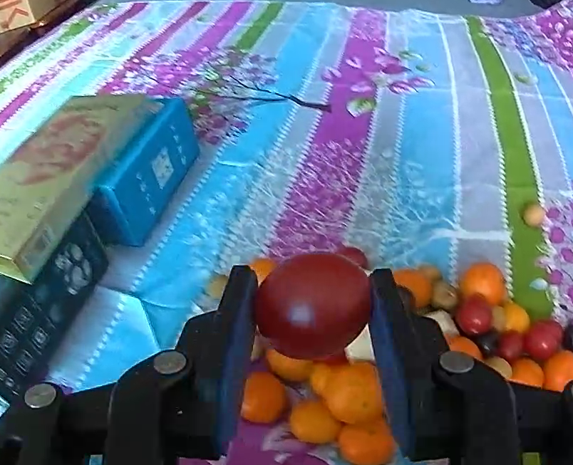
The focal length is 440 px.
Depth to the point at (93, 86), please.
about 69.8 cm
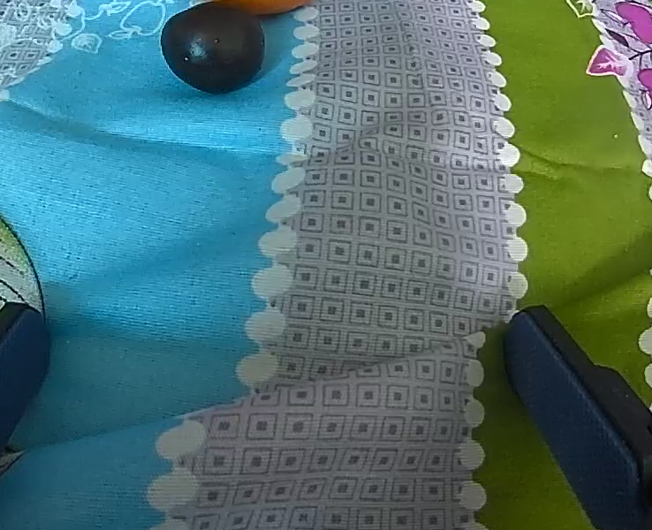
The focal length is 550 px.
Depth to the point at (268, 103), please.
about 13.3 cm
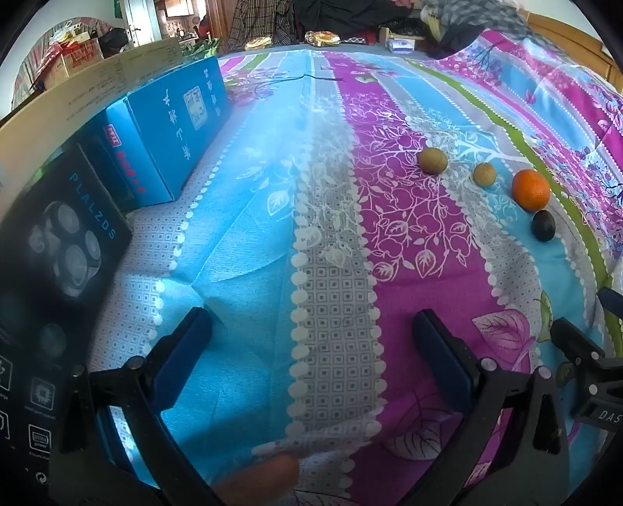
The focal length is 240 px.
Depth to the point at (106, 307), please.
about 9.6 cm
